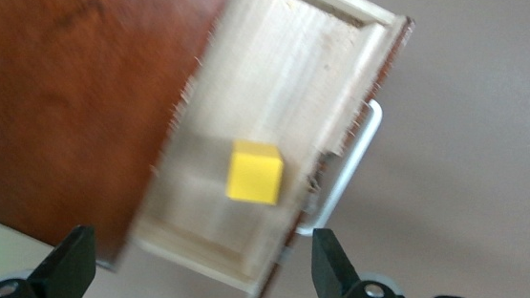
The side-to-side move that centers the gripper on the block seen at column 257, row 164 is 1.6 in right.
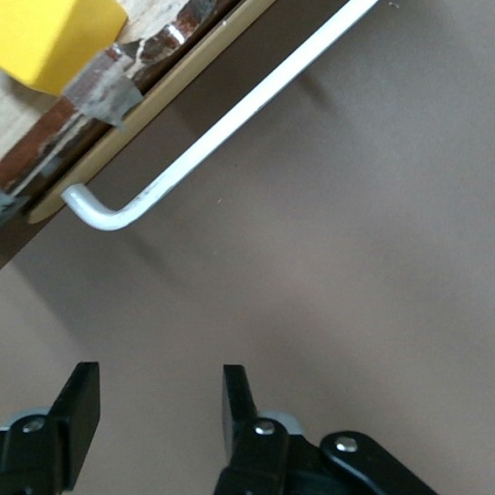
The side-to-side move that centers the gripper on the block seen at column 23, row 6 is 2.1 in left.
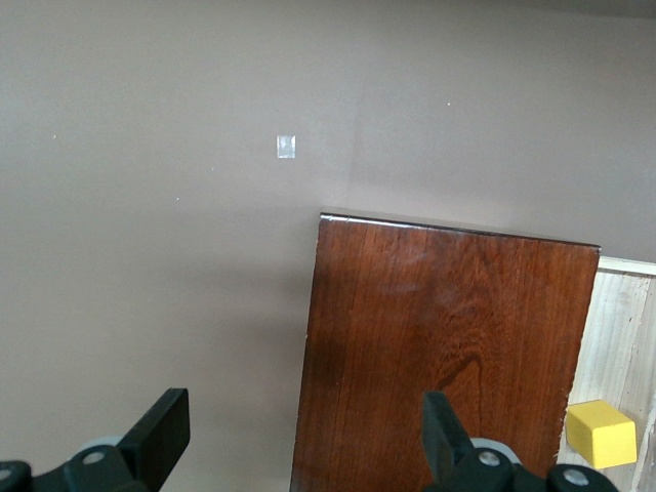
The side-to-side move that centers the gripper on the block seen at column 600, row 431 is 11.9 in right.
